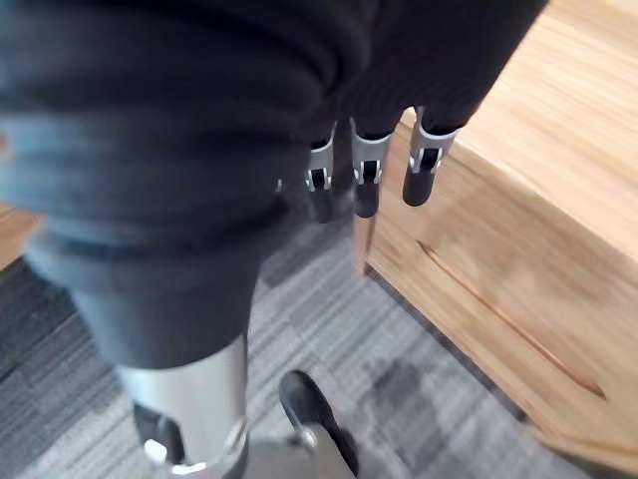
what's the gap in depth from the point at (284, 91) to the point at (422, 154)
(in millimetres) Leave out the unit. 83
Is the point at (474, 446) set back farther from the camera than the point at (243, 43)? Yes.
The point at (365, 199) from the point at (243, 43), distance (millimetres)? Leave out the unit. 130
